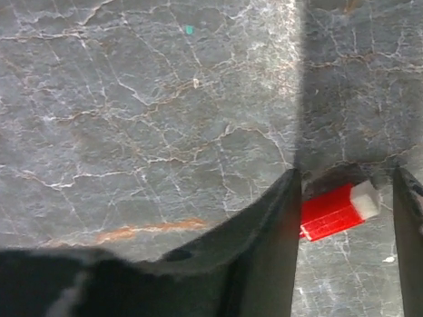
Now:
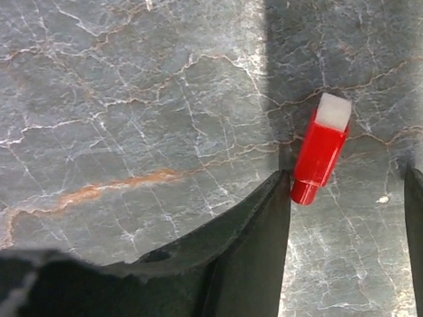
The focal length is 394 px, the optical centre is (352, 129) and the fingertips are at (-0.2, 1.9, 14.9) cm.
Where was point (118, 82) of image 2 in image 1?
[162, 143]
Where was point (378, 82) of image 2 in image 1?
[391, 160]
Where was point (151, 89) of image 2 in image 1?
[189, 151]
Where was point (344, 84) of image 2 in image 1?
[361, 159]
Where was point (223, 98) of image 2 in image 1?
[253, 164]
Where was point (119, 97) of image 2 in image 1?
[161, 156]
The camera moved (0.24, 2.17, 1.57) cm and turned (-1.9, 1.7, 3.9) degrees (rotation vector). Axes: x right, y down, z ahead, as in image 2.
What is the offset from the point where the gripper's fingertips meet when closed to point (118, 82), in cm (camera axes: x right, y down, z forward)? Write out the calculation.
Match in image 1: (162, 143)
Lens distortion: small
Corrected for the turn = (162, 143) rotated by (1.9, -1.7, -3.9) degrees = (149, 144)
Parallax in y = 144 − 82 = 62 px
Pixels from centre = 144 − 129 = 15 px
Depth = (focal length × move down − pixels from centre × move ahead) ÷ parallax = (394 × 2.17 − 15 × 1.57) ÷ 62 = (854.98 − 23.55) ÷ 62 = 831.43 ÷ 62 = 13.4 cm
Right of the camera = (x − centre x) × depth ÷ focal length = (118 − 352) × 13.4 ÷ 394 = -8.0 cm
Down from the camera = (y − centre y) × depth ÷ focal length = (82 − 129) × 13.4 ÷ 394 = -1.6 cm
Offset = (right, down, depth) − fingertips = (-8.0, -1.6, 13.4) − (-0.2, 1.9, 14.9) = (-7.8, -3.5, -1.5) cm
Is that point where the fingertips would close? no
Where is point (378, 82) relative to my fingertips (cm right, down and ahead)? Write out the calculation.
Match in image 1: (391, 160)
Lens distortion: small
Corrected for the turn = (391, 160) rotated by (1.9, -1.7, -3.9) degrees = (381, 145)
Parallax in y = 145 − 82 = 63 px
Pixels from centre = 145 − 129 = 16 px
Depth = (focal length × move down − pixels from centre × move ahead) ÷ parallax = (394 × 2.17 − 16 × 1.57) ÷ 63 = (854.98 − 25.12) ÷ 63 = 829.86 ÷ 63 = 13.2 cm
Right of the camera = (x − centre x) × depth ÷ focal length = (378 − 352) × 13.2 ÷ 394 = 0.9 cm
Down from the camera = (y − centre y) × depth ÷ focal length = (82 − 129) × 13.2 ÷ 394 = -1.6 cm
Offset = (right, down, depth) − fingertips = (0.9, -1.6, 13.2) − (-0.2, 1.9, 14.9) = (1.1, -3.5, -1.7) cm
Is that point where the fingertips would close? no
